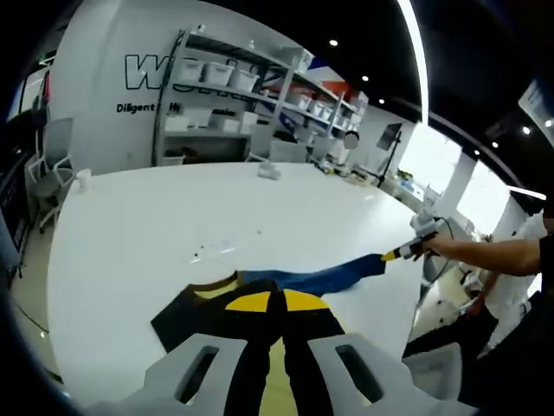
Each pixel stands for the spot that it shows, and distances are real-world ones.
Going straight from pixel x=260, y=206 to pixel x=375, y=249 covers 528 mm.
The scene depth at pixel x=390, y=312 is 425 mm.
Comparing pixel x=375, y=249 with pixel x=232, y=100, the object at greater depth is pixel x=232, y=100.
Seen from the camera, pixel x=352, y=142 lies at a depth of 2383 mm.
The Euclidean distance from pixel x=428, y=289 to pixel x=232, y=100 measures 3116 mm.
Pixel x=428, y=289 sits 710 mm from the camera.
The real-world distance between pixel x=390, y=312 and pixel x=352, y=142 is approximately 2427 mm.
